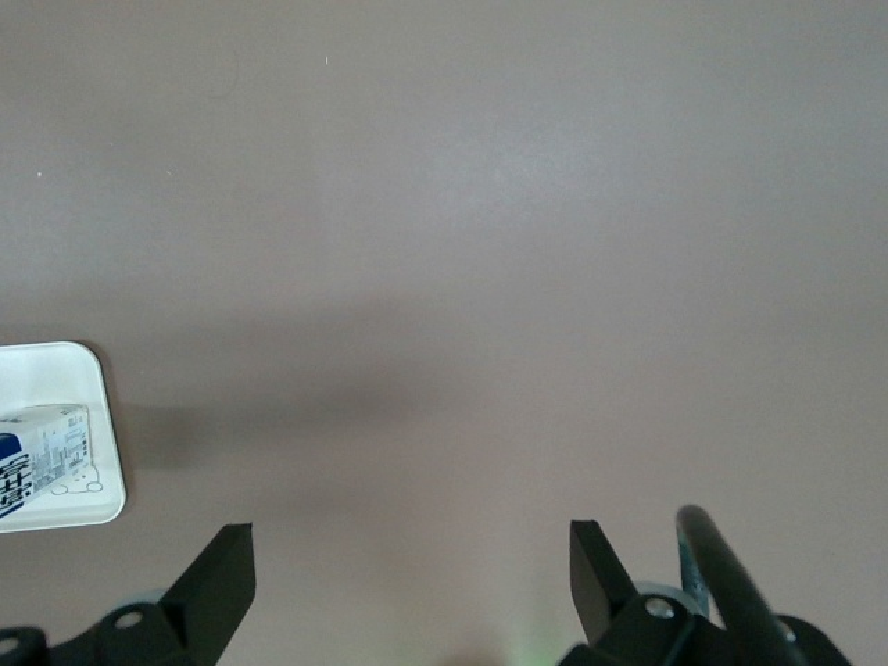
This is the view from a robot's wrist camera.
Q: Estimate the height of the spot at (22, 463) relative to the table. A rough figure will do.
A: 12 centimetres.
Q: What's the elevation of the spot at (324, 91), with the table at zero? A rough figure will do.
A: 0 centimetres.
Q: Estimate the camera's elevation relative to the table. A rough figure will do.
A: 60 centimetres.
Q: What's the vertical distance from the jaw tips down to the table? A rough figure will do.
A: 45 centimetres.
